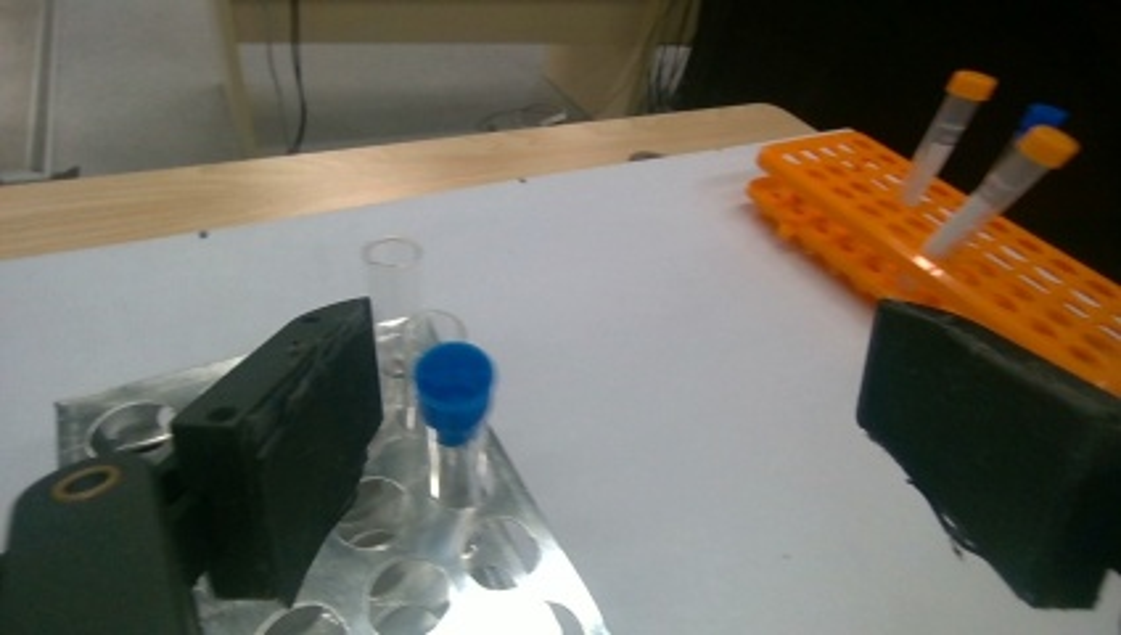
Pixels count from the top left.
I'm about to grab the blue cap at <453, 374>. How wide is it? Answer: About 0.5 inches.
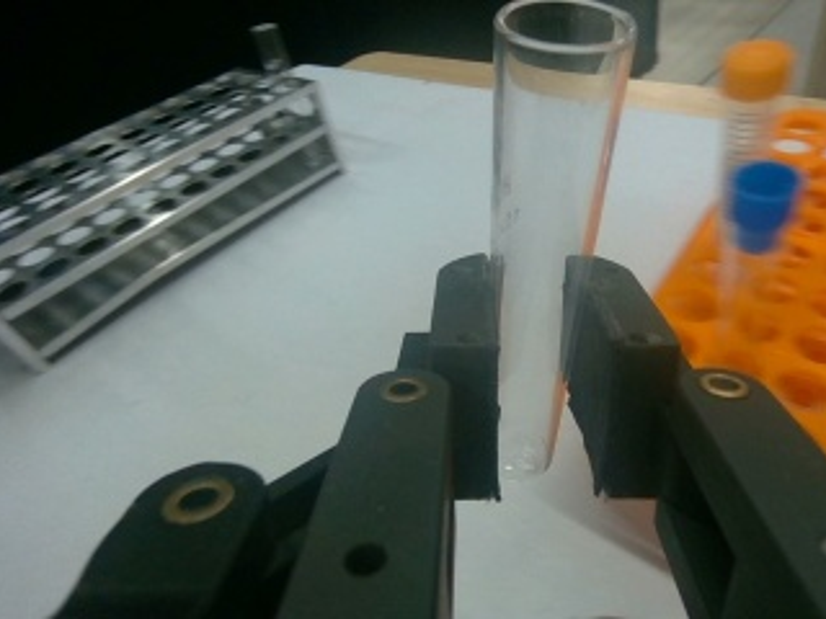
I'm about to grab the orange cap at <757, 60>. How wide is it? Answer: About 0.8 inches.
